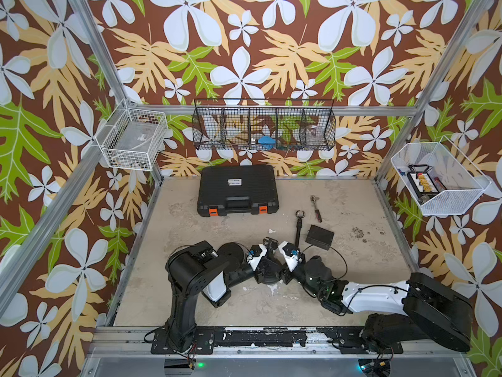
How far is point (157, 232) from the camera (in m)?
1.024
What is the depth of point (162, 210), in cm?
111.5
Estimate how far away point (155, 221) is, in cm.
107.0
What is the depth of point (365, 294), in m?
0.564
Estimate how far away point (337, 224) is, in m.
1.051
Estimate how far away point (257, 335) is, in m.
0.774
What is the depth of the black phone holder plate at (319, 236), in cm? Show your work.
Endpoints: (307, 232), (331, 241)
Actual span ≈ 10.5 cm
Span in the image = √((331 − 307)² + (241 − 232)²) = 26 px
Focal length ≈ 230 px
Depth = focal length × actual span / span in the image = 230 × 10.5 / 26 = 92.9 cm
